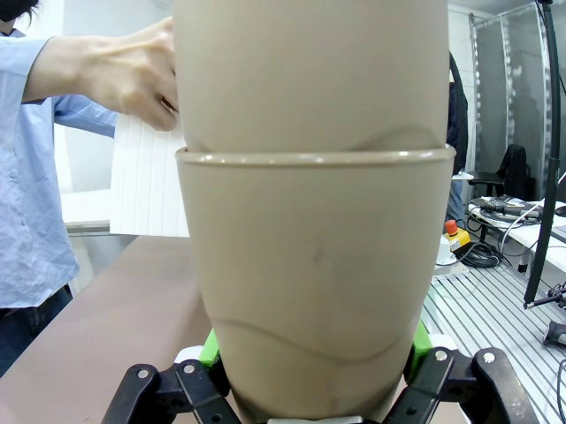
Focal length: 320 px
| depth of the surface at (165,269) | 63.7 centimeters |
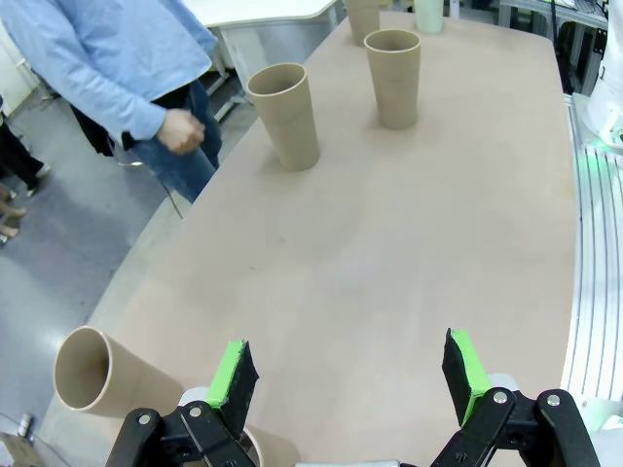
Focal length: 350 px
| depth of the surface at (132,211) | 198.7 centimeters |
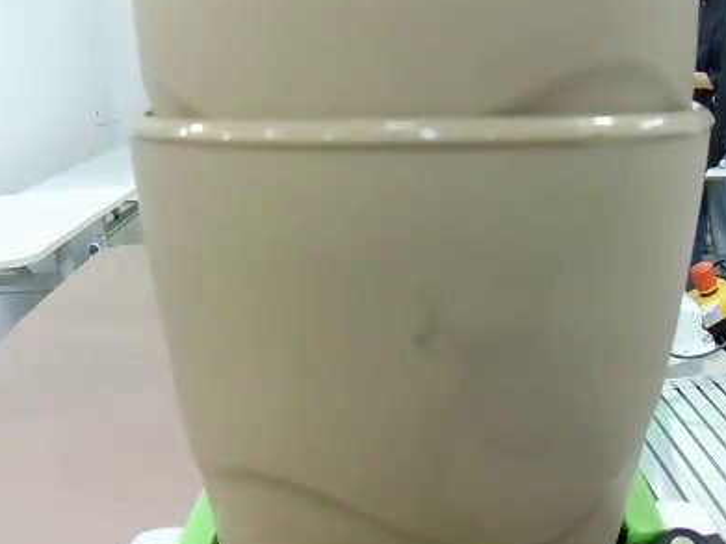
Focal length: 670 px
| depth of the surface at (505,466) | 7.2 centimeters |
